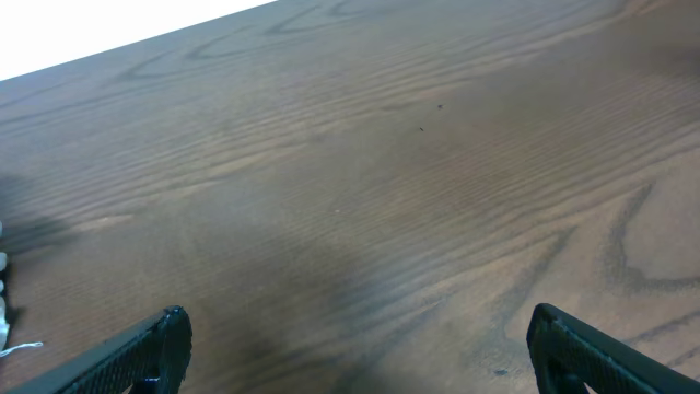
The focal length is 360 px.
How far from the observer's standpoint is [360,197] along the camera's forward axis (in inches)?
11.02

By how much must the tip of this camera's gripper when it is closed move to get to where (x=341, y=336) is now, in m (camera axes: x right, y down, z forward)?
(-0.006, 0.050, 0.117)

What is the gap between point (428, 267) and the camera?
0.774ft

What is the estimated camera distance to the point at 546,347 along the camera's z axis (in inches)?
3.23

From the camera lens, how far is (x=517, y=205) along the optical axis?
0.26m

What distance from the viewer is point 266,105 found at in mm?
373

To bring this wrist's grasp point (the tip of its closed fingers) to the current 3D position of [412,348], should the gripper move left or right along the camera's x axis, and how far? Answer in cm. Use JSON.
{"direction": "right", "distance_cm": 3.6}

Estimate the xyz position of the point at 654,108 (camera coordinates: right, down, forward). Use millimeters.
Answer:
(270, -79, 314)

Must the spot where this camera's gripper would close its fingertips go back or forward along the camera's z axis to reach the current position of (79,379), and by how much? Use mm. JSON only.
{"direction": "back", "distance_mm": 32}

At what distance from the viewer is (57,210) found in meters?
0.30

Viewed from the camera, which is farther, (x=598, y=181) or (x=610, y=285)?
(x=598, y=181)

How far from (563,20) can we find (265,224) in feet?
1.42

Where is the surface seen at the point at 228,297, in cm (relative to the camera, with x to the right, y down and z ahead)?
(-8.3, 6.6, 23.6)

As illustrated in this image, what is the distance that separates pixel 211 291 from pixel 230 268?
0.063ft

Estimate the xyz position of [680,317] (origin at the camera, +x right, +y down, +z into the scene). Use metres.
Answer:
(0.187, 0.069, 0.201)

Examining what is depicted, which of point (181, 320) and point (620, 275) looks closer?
point (181, 320)

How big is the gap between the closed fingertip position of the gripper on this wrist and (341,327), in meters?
0.13

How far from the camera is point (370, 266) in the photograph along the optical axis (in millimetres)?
241

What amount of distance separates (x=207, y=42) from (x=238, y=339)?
423 millimetres

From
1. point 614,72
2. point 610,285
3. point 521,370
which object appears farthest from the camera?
point 614,72

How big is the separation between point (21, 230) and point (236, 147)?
187mm

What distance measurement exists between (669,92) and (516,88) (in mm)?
134

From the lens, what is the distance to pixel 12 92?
445 millimetres

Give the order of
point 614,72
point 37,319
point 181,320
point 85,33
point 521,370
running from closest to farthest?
point 181,320 < point 521,370 < point 37,319 < point 614,72 < point 85,33

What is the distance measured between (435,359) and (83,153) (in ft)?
1.23

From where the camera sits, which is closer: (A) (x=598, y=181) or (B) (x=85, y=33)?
(A) (x=598, y=181)

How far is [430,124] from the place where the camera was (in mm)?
329
